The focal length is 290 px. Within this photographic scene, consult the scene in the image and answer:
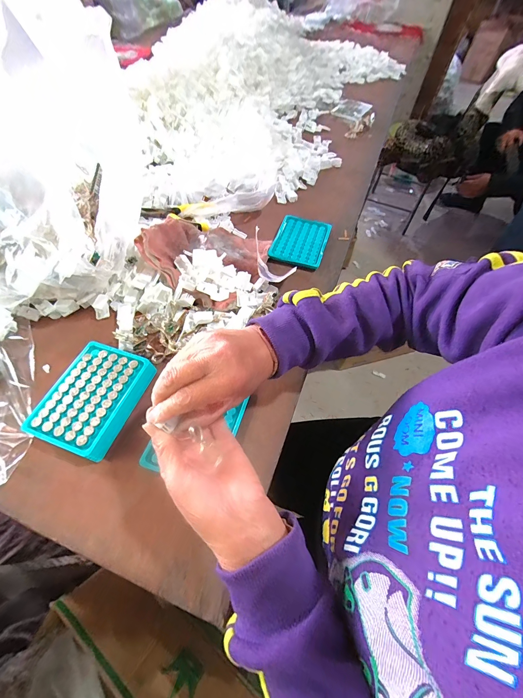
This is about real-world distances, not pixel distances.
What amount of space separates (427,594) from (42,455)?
1.326 ft

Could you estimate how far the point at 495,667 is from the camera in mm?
133

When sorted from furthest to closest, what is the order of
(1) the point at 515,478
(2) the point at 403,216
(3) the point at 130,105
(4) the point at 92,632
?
(2) the point at 403,216 → (3) the point at 130,105 → (4) the point at 92,632 → (1) the point at 515,478

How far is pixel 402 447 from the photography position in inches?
9.77

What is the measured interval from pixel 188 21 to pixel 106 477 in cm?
175.5

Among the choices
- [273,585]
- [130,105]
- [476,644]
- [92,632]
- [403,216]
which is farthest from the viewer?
[403,216]

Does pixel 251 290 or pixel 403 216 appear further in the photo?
pixel 403 216

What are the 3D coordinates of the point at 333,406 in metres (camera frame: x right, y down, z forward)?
(0.292, 0.233, 1.171)

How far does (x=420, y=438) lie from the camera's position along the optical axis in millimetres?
238

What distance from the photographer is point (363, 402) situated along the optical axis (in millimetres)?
1187

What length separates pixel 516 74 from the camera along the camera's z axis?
132.6 cm

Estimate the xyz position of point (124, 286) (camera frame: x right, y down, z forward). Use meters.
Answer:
(-0.219, -0.099, 0.465)

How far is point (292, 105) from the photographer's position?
86.6 cm

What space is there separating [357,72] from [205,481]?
4.680 feet

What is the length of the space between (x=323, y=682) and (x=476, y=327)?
0.28 m

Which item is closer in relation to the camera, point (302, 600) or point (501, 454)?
point (501, 454)

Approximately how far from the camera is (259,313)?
465 mm

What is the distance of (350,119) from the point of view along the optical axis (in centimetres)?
89.0

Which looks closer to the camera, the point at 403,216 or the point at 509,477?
the point at 509,477

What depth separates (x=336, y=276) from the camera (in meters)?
0.54

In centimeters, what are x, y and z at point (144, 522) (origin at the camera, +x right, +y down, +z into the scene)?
(-12.5, 18.6, 31.1)

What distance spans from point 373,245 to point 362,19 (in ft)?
3.29

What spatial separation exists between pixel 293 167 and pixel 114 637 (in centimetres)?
93.5
